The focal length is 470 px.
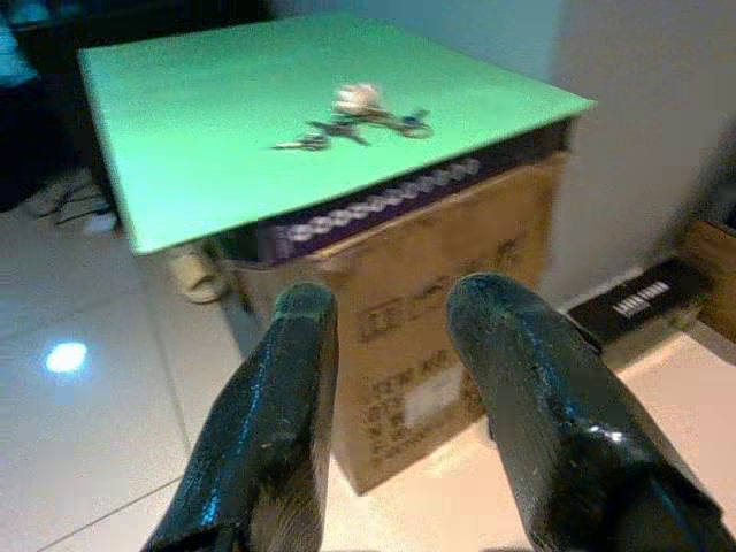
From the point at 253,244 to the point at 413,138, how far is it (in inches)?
6.96

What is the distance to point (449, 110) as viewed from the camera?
0.472 metres

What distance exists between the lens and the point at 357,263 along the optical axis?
421 mm

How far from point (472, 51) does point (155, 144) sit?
0.401 m

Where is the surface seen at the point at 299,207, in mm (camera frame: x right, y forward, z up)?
(-52, 360, 49)

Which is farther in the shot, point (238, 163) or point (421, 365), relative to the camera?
point (421, 365)

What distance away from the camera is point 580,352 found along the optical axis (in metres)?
0.070

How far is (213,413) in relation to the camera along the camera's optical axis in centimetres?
6.4

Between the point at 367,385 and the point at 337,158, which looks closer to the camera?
the point at 337,158

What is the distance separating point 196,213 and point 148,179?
0.074 metres

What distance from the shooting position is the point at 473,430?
799mm

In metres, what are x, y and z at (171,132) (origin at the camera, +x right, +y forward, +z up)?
(-0.191, 0.459, 0.136)

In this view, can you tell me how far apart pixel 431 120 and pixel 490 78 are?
0.133m

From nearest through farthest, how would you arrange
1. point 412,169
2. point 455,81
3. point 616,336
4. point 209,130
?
point 412,169
point 209,130
point 455,81
point 616,336

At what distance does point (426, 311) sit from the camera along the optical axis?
1.703 ft

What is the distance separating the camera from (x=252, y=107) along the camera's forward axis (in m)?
0.499

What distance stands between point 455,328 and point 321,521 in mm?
48

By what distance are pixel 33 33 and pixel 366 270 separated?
3.203 feet

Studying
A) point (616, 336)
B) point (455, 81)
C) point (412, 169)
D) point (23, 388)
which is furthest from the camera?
point (23, 388)

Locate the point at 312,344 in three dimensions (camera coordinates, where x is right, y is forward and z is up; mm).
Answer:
(-9, 74, -11)

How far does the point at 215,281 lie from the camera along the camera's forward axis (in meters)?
1.080

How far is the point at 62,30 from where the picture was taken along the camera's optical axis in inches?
38.27

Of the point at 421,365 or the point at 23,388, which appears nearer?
the point at 421,365
